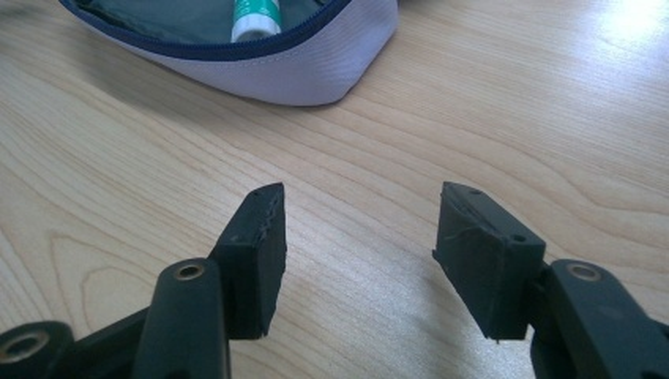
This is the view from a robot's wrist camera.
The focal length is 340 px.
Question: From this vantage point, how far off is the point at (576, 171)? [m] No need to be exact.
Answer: The point at (576, 171) sits about 0.13 m away.

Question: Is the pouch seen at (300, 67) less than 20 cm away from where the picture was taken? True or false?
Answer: true

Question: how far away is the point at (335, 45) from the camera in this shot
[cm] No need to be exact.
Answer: The camera is 15 cm from the point at (335, 45).

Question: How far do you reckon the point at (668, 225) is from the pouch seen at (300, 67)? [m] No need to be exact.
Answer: Around 0.15 m, point to point.

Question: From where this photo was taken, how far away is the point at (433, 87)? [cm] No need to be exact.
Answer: The point at (433, 87) sits about 17 cm away.

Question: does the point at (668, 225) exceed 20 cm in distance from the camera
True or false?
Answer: false

